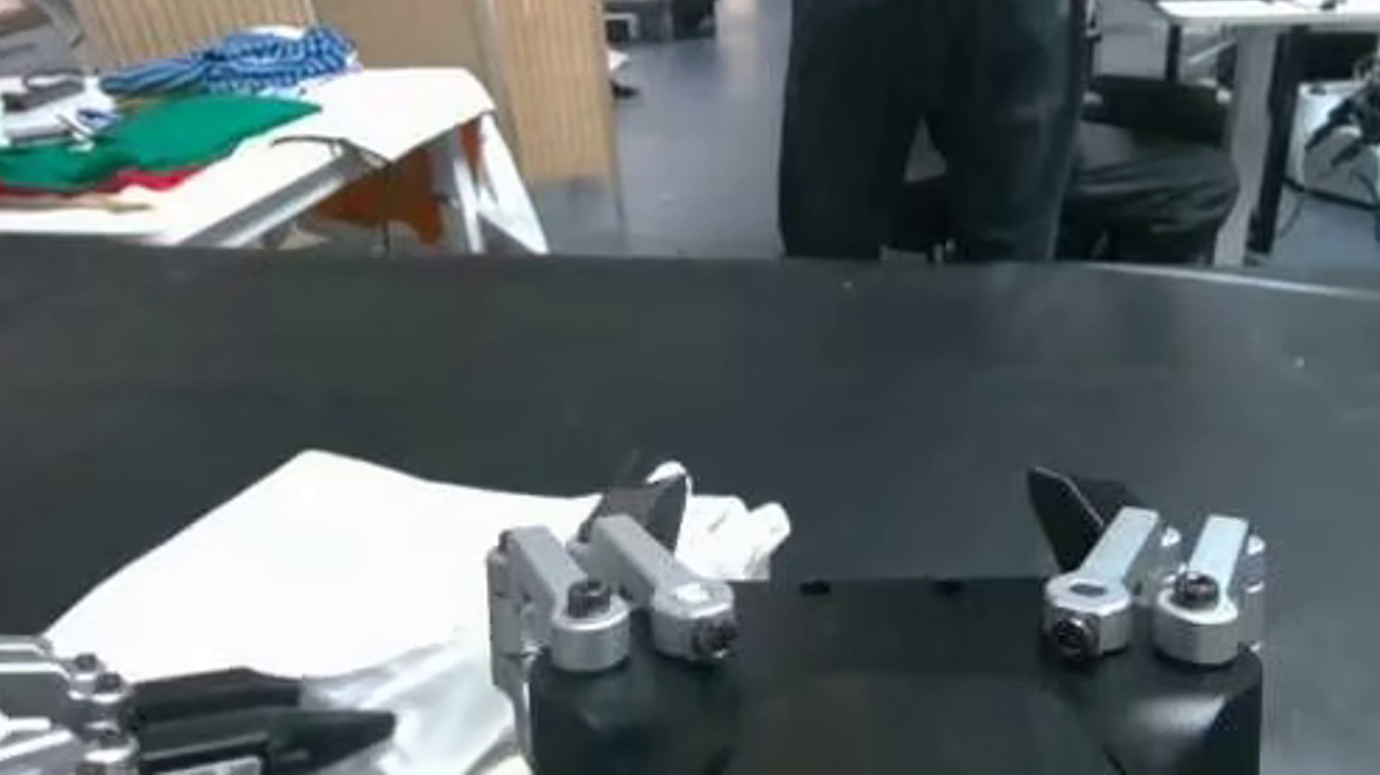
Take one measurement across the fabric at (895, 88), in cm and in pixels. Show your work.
Real size ≈ 36.2 cm
Endpoints: (787, 78), (1080, 106)
Apparent size = √((1080 - 787)² + (106 - 78)²) = 294 px
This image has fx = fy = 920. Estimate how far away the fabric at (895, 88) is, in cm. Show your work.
Distance from the camera = focal length · real size / apparent size = 920 · 36.2 / 294 = 113.3 cm
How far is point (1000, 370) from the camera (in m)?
0.548
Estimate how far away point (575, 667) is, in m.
0.149
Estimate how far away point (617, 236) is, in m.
2.755
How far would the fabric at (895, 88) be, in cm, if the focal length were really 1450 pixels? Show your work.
Distance from the camera = focal length · real size / apparent size = 1450 · 36.2 / 294 = 178.5 cm
